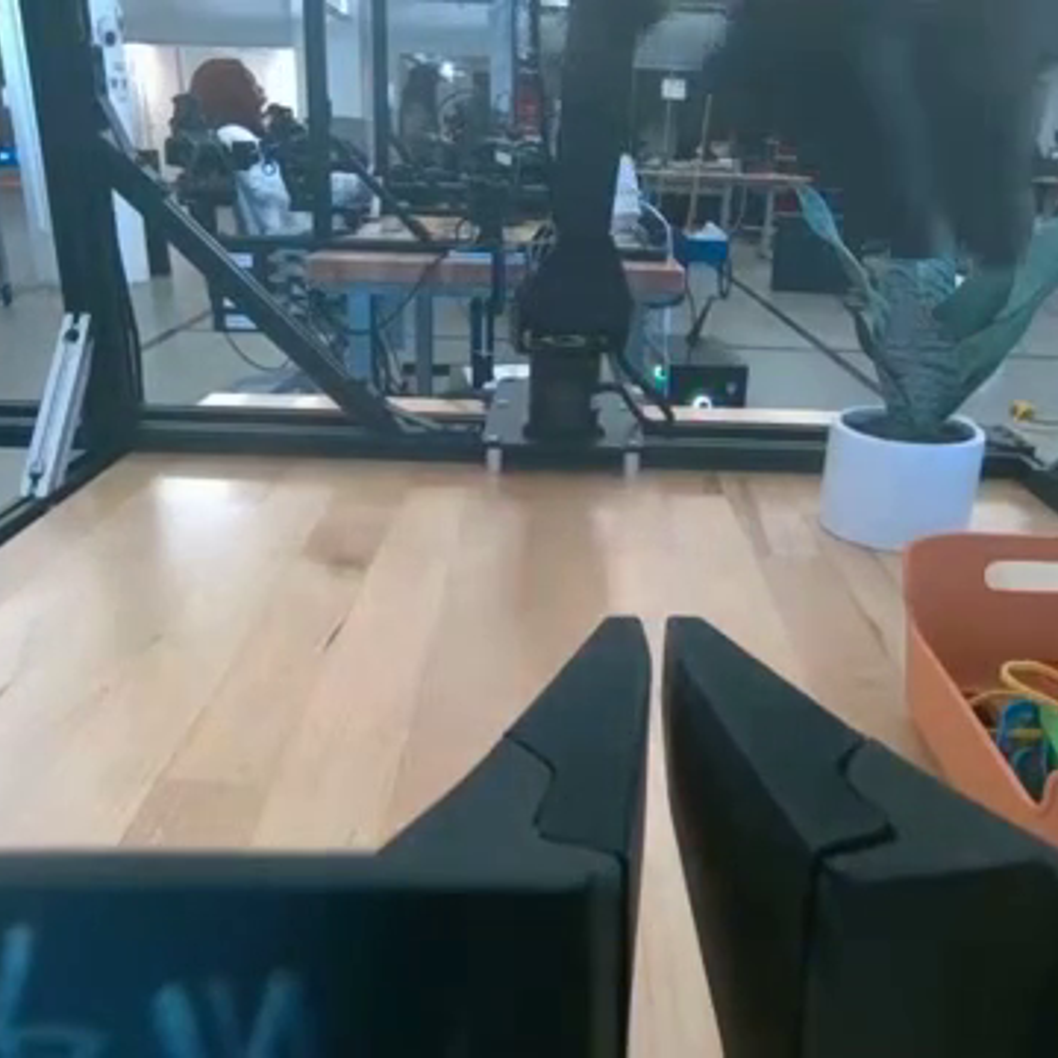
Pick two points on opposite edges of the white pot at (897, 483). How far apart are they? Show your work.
Actual size ≈ 9.5 cm
Opposite edges: (824, 473), (976, 489)
Apparent size = √((976 - 824)² + (489 - 473)²) = 153 px
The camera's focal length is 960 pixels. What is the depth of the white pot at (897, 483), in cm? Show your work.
Distance from the camera = focal length · actual size / apparent size = 960 · 9.5 / 153 = 59.6 cm
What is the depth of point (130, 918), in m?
0.03
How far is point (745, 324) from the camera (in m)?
3.66
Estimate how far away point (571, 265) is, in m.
0.68
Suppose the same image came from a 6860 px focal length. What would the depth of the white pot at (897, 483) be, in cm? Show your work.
Distance from the camera = focal length · actual size / apparent size = 6860 · 9.5 / 153 = 425.9 cm
